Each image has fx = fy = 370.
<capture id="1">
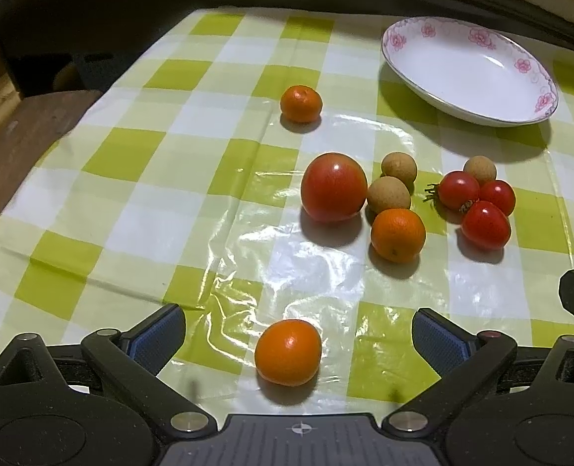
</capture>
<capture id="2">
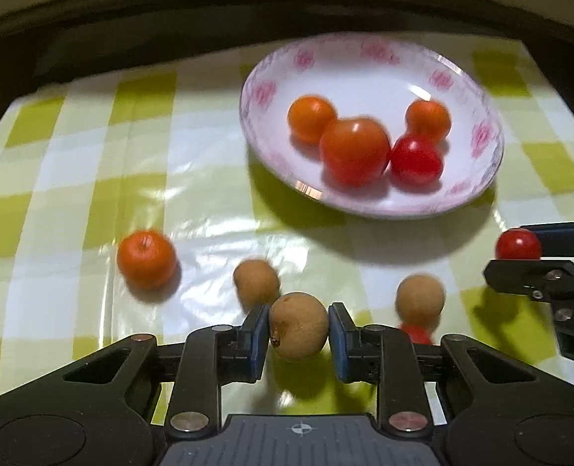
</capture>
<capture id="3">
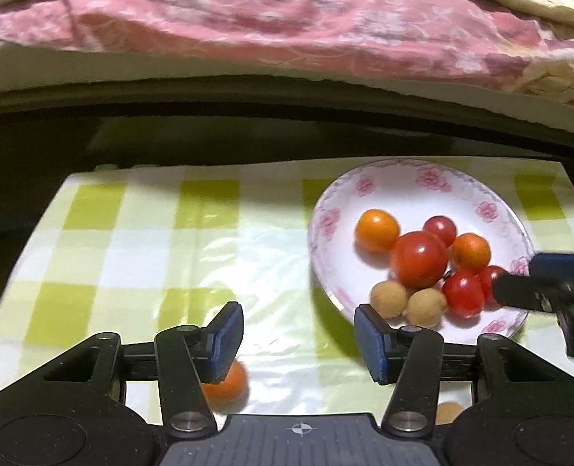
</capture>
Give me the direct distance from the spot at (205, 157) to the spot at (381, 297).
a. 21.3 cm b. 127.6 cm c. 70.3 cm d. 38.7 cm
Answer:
a.
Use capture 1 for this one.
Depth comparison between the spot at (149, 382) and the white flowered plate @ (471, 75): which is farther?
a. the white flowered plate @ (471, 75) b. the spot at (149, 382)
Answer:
a.
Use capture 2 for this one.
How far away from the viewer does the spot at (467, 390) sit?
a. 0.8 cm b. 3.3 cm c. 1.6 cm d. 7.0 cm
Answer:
d.
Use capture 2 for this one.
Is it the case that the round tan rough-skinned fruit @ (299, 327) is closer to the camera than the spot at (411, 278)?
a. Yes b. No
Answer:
a.
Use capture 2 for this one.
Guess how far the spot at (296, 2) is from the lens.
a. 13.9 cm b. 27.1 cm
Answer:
b.
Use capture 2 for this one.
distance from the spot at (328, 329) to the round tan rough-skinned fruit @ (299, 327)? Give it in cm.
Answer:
1.2 cm.
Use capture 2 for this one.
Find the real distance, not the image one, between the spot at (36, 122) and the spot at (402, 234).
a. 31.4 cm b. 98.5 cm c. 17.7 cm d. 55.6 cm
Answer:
a.
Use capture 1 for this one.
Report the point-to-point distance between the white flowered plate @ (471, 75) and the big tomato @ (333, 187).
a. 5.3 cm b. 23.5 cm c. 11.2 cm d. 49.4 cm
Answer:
b.
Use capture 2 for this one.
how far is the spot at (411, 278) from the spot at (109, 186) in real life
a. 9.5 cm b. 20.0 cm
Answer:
b.
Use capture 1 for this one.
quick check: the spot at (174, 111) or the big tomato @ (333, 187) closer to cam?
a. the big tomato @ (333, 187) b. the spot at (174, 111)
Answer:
a.
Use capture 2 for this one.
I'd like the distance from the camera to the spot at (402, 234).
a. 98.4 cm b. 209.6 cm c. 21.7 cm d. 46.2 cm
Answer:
c.
